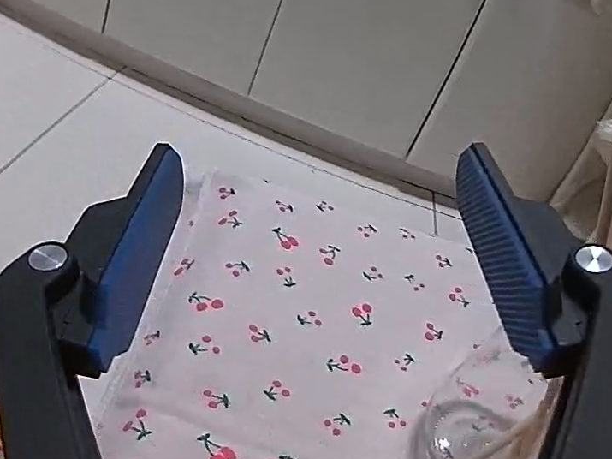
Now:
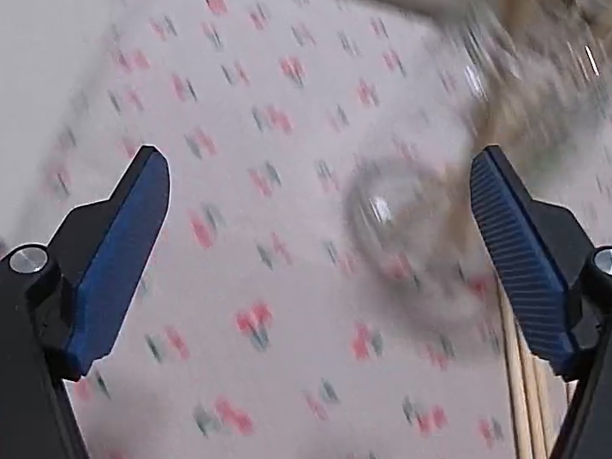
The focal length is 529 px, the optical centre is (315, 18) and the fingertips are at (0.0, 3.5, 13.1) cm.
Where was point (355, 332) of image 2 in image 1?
out of view
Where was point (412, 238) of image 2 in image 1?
out of view
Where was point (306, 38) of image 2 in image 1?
[373, 275]
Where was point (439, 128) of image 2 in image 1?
[499, 361]
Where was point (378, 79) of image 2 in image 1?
[443, 317]
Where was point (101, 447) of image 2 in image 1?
out of view
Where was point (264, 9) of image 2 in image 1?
[331, 243]
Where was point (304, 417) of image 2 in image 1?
out of view
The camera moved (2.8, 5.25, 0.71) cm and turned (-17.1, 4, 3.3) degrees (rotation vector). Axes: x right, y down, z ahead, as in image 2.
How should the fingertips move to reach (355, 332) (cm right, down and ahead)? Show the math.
Same point in image 1: out of view, so can't triangulate
Depth ≈ 19.6 cm
Right of the camera ≈ 1.7 cm
Down from the camera ≈ 13.3 cm
From the fingertips = (right, down, depth) − fingertips = (1.7, 13.3, 19.6) − (0.0, 3.5, 13.1) = (1.7, 9.8, 6.5) cm
Is that point where the fingertips would close? no
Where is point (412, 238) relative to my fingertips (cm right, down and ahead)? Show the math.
Same point in image 1: out of view, so can't triangulate
Depth ≈ 24.9 cm
Right of the camera ≈ 4.9 cm
Down from the camera ≈ 11.1 cm
From the fingertips = (right, down, depth) − fingertips = (4.9, 11.1, 24.9) − (0.0, 3.5, 13.1) = (4.9, 7.6, 11.8) cm
Is that point where the fingertips would close? no
